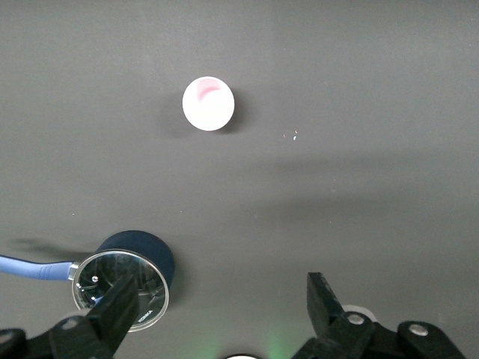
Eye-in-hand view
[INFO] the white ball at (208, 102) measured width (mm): 80
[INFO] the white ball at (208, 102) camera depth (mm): 474
